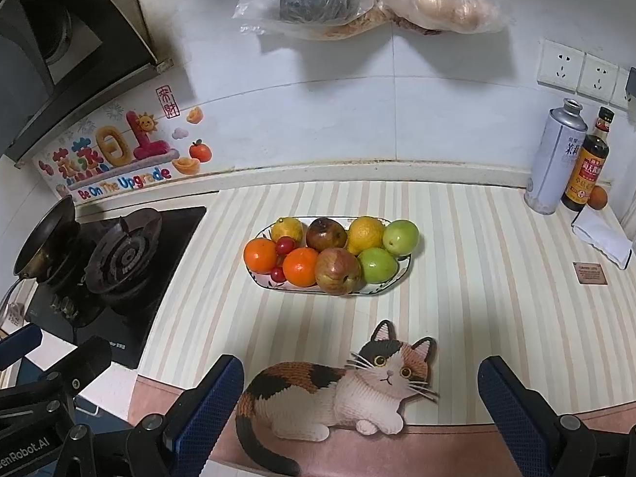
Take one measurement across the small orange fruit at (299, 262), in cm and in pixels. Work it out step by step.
Real size ≈ 5.8 cm
Opposite edges: (298, 285), (301, 247)
Size in the image = √((301 - 298)² + (285 - 247)²) = 38 px
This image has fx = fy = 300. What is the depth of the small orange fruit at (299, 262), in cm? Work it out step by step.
Distance = focal length × real size / size in the image = 300 × 5.8 / 38 = 45.8 cm
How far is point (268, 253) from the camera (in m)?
0.47
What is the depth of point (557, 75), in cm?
36.4
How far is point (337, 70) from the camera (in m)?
0.44
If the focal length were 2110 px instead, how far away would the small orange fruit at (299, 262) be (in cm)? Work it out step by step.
Distance = focal length × real size / size in the image = 2110 × 5.8 / 38 = 322.1 cm
